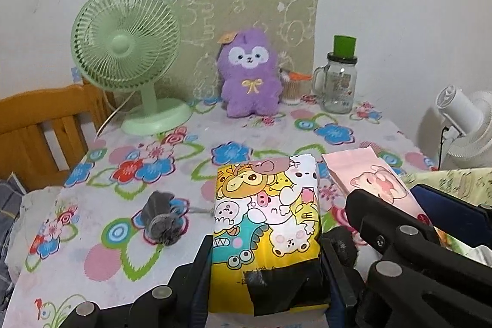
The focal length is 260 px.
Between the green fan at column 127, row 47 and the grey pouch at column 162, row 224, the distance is 0.32m.
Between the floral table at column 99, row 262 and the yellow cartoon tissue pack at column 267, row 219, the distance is 0.28m.
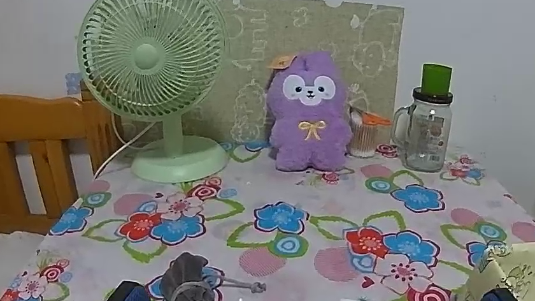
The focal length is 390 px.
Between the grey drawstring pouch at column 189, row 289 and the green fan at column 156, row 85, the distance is 0.30m.
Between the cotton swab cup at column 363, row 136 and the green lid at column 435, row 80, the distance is 0.17m.
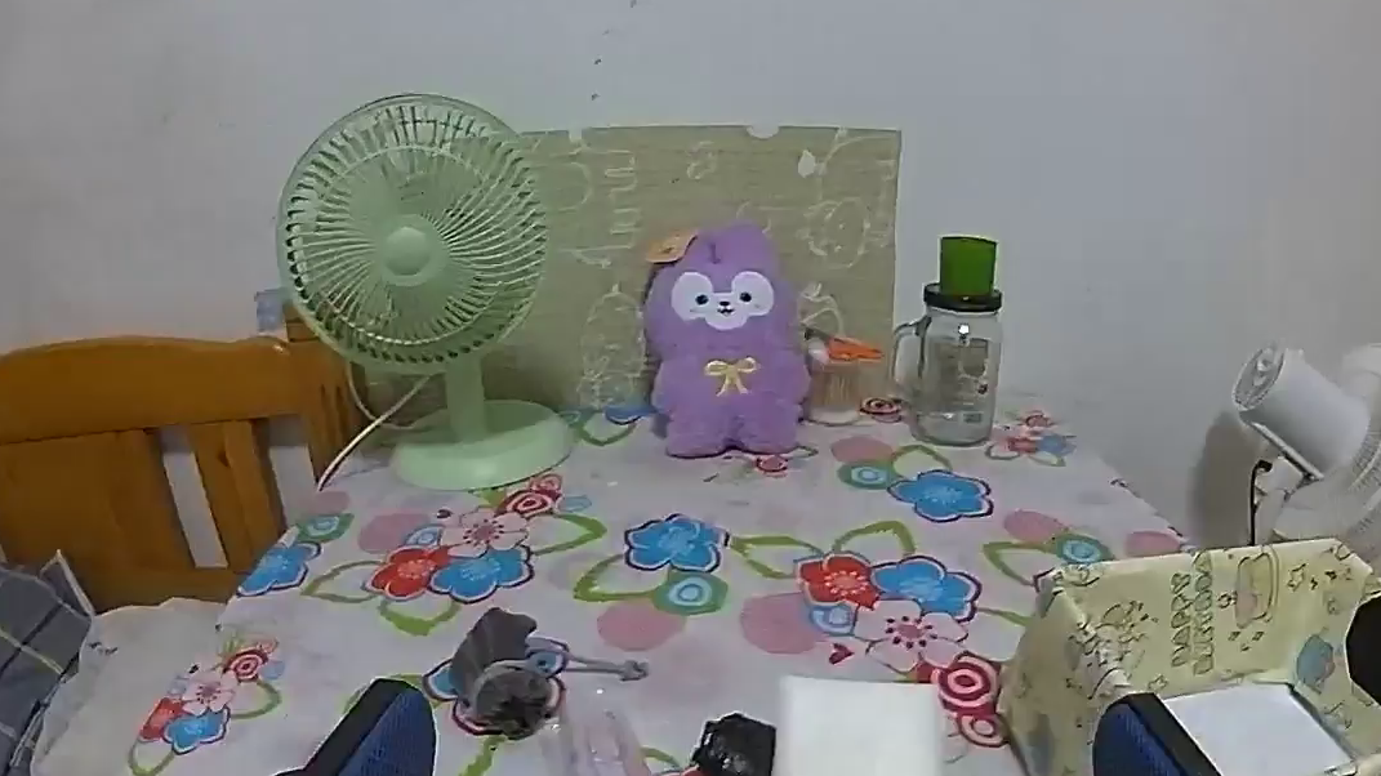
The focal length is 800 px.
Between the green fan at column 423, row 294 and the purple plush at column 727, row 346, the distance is 0.27m.
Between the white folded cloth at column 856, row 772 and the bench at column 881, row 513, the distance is 0.32m.
